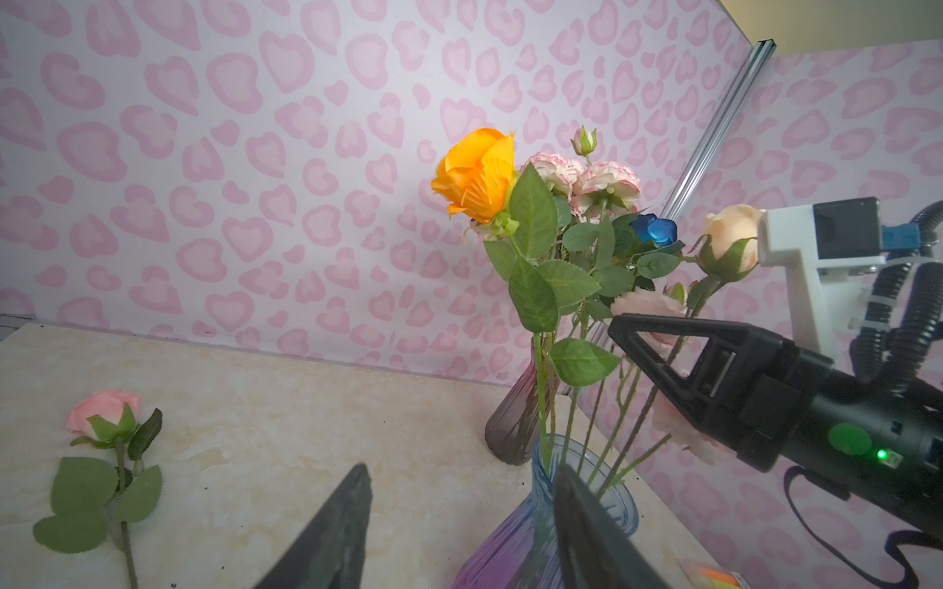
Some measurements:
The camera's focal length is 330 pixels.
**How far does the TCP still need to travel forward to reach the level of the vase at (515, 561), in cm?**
11.1 centimetres

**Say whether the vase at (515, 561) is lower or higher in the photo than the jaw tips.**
Lower

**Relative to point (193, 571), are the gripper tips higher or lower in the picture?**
Higher

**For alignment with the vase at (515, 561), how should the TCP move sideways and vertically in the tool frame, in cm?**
Right: 5.6 centimetres and down: 26.3 centimetres

